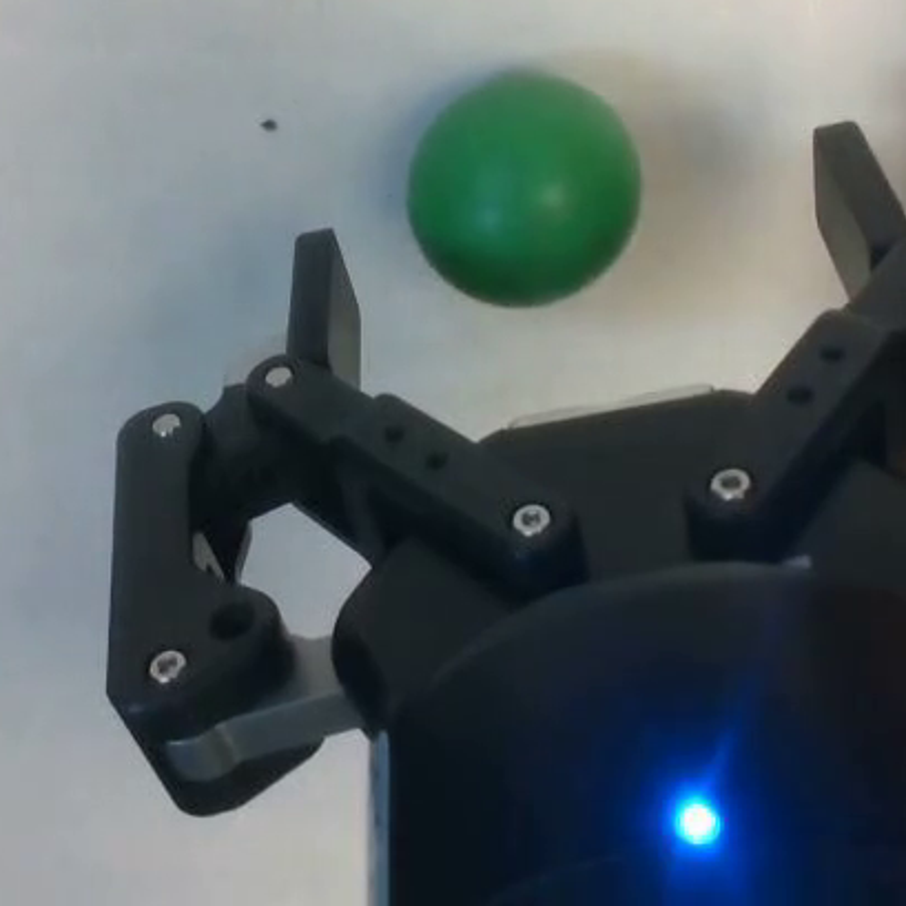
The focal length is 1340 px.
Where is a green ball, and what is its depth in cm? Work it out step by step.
Position in the image: (521, 184)
Endpoints: (440, 274), (609, 104)
Size in pixels = √((609 − 440)² + (274 − 104)²) = 240 px
True size ≈ 4.4 cm
Distance = focal length × true size ÷ size in pixels = 1340 × 4.4 ÷ 240 = 24.6 cm
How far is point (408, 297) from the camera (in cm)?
30.0
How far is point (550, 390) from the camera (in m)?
0.32
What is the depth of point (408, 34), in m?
0.26
